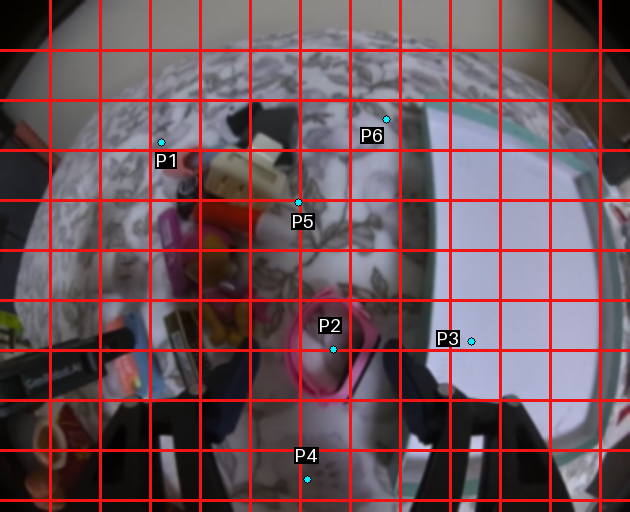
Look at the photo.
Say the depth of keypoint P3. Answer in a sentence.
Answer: It's about 5.0 inches away.
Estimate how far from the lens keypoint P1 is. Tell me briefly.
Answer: Approximately 8.6 inches.
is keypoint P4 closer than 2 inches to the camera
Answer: No
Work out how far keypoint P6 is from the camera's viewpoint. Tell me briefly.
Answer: About 7.2 inches from the camera.
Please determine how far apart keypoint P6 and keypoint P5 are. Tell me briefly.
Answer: 4.7 inches or so.
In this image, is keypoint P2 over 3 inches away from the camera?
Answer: Yes
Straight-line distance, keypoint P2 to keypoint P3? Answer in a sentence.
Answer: I'd say 3.5 inches.
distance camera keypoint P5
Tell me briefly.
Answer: Roughly 6.7 inches.
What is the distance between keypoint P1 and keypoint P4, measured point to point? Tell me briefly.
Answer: Straight line: 14.5 inches.
